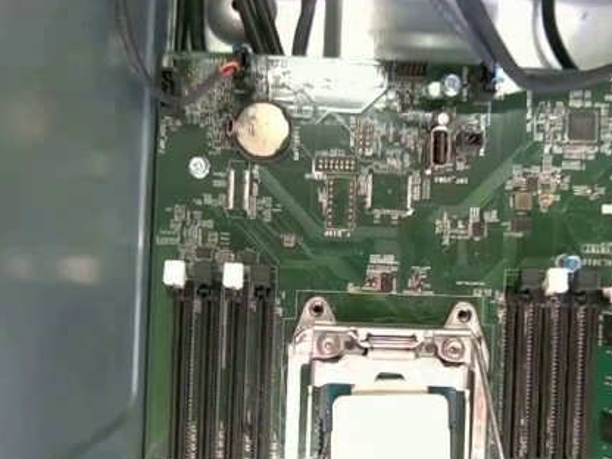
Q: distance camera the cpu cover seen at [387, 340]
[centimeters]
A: Somewhere near 21.2 cm.
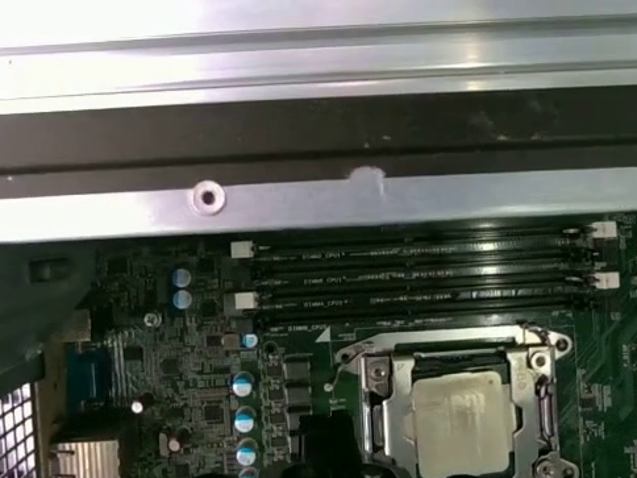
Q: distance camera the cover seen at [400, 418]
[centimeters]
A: Somewhere near 22.0 cm.
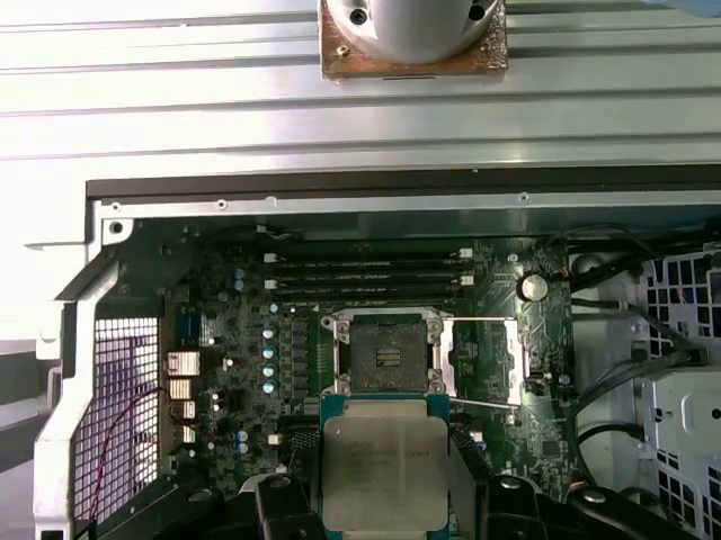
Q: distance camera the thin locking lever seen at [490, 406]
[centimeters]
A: Somewhere near 34.2 cm.
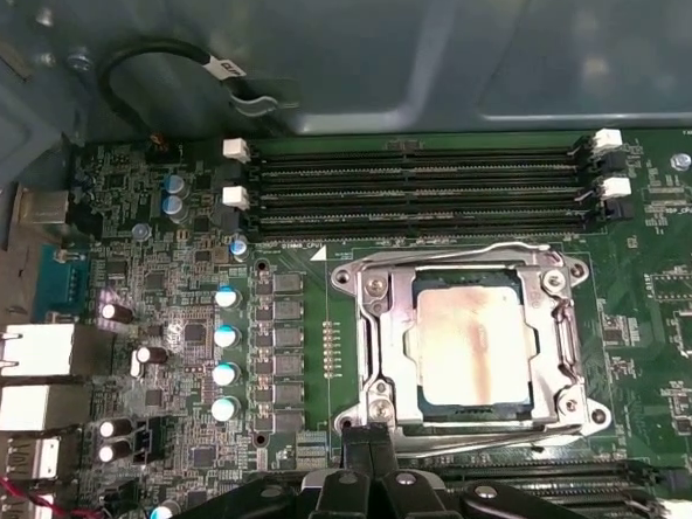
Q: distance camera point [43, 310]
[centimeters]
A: Somewhere near 17.0 cm.
